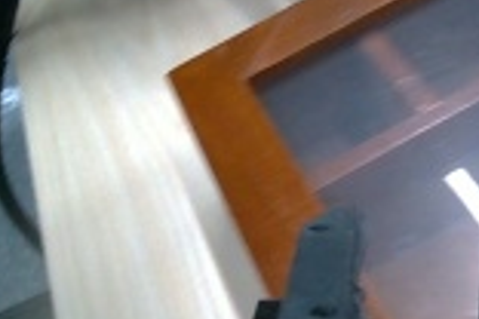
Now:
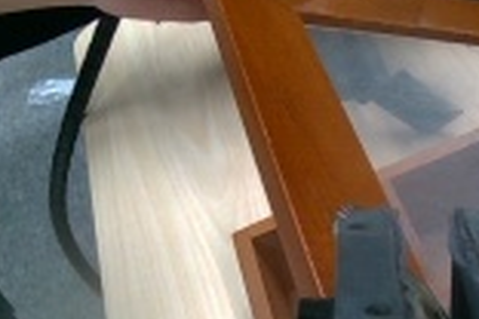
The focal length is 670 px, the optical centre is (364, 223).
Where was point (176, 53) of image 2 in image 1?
out of view
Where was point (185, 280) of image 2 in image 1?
[132, 179]
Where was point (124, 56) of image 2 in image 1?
out of view
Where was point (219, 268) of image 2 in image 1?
[171, 161]
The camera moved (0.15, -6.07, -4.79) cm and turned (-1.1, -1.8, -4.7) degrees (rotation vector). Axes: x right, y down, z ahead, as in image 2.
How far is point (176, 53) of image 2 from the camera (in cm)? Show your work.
In image 1: out of view, so can't triangulate
Depth by eye ≈ 44.0 cm
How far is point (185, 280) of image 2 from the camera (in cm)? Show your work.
In image 1: (132, 179)
Lens distortion: small
Without the rotation = (132, 179) rotated by (1.1, 1.8, 4.7) degrees = (160, 149)
Shift in y = 149 - 280 = -131 px
Pixels from centre = 149 - 223 = -74 px
Depth = (focal length * move down - pixels from centre * move ahead) / shift = (670 * (-6.07) - (-74) * (-4.79)) / (-131) = (-4066.9 - 354.46) / (-131) = -4421.36 / (-131) = 33.8 cm
